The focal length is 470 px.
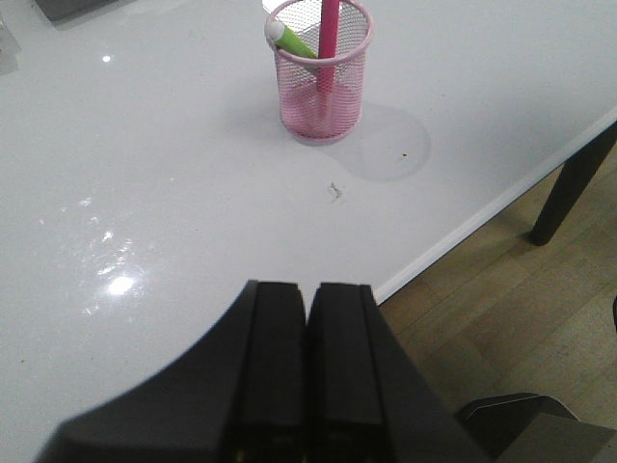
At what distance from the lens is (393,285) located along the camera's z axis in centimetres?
37.2

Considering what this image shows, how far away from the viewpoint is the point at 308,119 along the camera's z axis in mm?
426

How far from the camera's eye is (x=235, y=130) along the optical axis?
0.46 metres

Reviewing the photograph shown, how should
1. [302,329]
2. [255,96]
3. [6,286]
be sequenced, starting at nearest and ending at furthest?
[302,329], [6,286], [255,96]

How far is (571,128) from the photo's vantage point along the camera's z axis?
17.58 inches

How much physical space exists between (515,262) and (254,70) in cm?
97.6

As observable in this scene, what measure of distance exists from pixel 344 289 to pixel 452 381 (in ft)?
3.54

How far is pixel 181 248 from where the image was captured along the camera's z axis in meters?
0.39

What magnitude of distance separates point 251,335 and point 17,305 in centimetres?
35.8

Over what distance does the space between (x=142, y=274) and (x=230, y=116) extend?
0.18 m

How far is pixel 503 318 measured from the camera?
3.769 ft

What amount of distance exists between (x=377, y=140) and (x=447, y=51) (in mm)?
145

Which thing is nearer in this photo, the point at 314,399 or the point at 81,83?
the point at 314,399

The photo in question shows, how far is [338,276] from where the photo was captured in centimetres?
37.6

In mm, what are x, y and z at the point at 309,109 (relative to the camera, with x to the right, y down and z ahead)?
(1, -88, 416)

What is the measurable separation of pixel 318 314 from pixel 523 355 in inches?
45.59

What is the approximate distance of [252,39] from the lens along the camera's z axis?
0.53 m

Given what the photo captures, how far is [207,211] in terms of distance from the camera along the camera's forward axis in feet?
1.35

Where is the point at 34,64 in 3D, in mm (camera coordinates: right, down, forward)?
(-301, -160, 521)

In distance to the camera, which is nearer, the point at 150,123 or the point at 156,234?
the point at 156,234

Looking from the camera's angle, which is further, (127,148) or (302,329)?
(127,148)

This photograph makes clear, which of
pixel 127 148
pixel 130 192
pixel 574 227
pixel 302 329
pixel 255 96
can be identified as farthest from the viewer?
pixel 574 227

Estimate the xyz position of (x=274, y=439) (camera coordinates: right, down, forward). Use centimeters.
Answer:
(-0.5, 3.4, 7.0)
